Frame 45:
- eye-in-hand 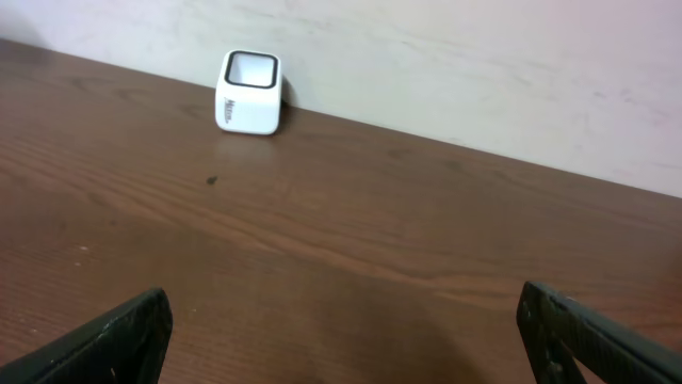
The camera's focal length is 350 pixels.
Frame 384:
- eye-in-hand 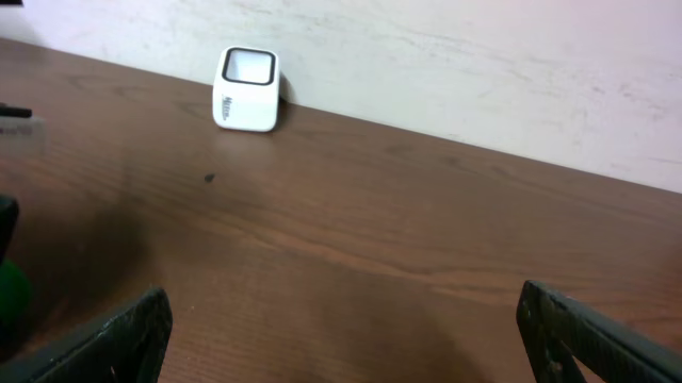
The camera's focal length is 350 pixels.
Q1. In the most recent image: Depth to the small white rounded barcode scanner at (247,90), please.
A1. 0.467 m

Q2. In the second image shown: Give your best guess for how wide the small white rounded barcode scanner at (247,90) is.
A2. 0.089 m

